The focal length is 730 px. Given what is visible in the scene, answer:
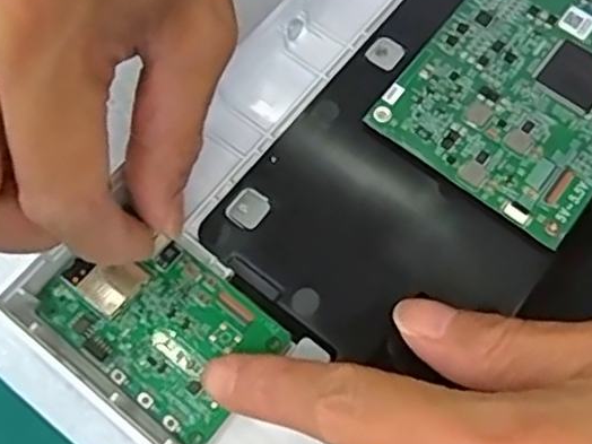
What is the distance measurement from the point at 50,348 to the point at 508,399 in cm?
12.1

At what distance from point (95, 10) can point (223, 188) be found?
8.5 centimetres

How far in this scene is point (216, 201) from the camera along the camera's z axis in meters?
0.226

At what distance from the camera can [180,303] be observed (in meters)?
0.212

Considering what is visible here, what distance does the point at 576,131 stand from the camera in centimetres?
21.9

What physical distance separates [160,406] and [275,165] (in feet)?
0.251

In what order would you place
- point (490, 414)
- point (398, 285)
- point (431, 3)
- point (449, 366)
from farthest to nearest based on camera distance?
1. point (431, 3)
2. point (398, 285)
3. point (449, 366)
4. point (490, 414)

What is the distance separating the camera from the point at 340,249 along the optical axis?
0.217 m

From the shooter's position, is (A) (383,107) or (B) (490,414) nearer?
(B) (490,414)

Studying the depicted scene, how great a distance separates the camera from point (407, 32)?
243 mm

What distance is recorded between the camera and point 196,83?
0.195 m

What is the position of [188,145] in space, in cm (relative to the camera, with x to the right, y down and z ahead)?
(-2.9, -2.1, 20.3)

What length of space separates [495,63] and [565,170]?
0.041 m

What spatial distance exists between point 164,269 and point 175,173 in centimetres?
3.0

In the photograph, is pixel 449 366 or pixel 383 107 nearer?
pixel 449 366

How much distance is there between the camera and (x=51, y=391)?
0.707 ft

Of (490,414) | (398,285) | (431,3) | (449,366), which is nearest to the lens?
(490,414)

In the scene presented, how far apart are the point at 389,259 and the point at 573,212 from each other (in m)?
0.056

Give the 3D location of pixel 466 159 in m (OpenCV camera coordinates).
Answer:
(0.052, -0.019, 0.217)

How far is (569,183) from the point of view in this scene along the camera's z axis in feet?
0.700

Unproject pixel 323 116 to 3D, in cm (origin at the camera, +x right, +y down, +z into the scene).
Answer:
(0.9, -3.4, 23.1)

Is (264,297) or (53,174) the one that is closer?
(53,174)

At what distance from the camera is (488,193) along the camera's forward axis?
0.213 m
